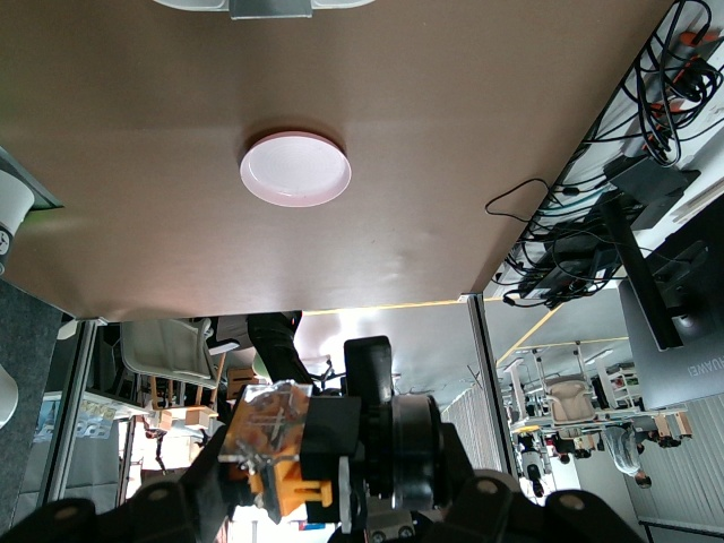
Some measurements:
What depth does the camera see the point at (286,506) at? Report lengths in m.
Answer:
0.127 m
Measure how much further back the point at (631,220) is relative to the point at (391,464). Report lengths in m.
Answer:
0.862 m
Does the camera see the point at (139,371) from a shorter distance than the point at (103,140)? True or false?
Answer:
false
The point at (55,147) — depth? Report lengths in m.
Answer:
0.664 m
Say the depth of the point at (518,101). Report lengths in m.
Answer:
0.663 m
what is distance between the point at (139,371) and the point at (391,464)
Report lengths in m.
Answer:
1.555 m
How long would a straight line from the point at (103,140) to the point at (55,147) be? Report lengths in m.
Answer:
0.077 m
